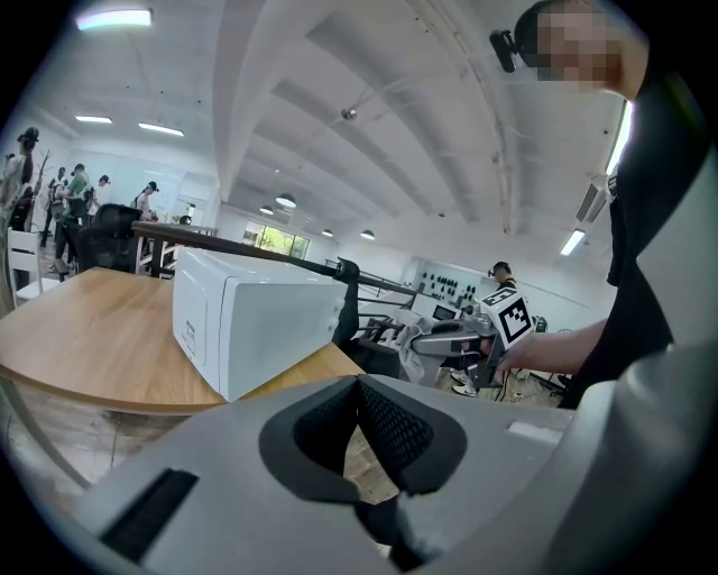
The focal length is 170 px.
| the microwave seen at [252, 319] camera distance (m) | 0.3 |
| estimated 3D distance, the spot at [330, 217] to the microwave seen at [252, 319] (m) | 6.2 |
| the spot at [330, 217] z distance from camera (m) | 5.8 |
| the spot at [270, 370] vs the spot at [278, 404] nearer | spot at [278, 404] |
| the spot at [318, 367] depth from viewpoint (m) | 0.5 |
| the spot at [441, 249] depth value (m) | 5.2 |
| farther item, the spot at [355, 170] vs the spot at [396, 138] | spot at [355, 170] |
